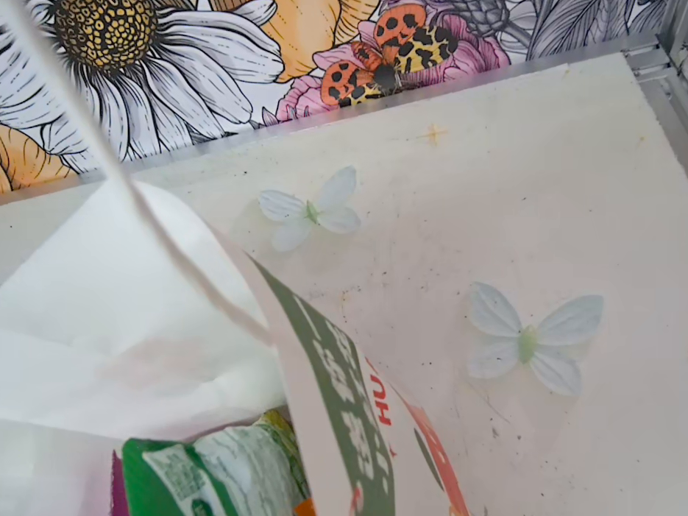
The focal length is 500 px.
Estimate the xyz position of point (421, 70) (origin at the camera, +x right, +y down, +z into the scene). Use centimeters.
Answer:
(8.9, -19.3, 60.6)

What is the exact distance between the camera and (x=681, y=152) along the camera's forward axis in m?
0.49

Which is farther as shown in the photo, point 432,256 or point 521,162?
point 521,162

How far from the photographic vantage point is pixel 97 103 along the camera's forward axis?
0.60m

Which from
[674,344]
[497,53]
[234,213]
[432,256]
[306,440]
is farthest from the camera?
[497,53]

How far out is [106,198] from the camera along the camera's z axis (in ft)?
0.43

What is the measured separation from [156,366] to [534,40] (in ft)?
1.84

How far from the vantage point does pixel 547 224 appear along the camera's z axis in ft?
1.50

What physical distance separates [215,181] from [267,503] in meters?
0.48

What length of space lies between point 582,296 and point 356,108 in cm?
33.8

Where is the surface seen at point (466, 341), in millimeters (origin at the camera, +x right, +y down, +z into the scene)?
(103, 67, 405)

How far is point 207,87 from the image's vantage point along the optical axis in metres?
0.60

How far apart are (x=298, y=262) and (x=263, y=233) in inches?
2.15

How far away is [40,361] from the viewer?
166 mm

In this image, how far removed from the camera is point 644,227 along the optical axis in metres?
0.43

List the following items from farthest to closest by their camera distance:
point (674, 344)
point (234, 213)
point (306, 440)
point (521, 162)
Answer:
1. point (234, 213)
2. point (521, 162)
3. point (674, 344)
4. point (306, 440)

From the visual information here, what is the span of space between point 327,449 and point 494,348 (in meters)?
0.33

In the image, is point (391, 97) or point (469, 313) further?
point (391, 97)

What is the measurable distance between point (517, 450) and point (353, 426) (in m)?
0.28

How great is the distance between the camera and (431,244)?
0.47 meters

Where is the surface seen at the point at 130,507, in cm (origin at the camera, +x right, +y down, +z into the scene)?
(-5.9, 6.4, 12.9)

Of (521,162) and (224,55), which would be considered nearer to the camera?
(521,162)

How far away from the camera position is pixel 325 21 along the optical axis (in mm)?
558
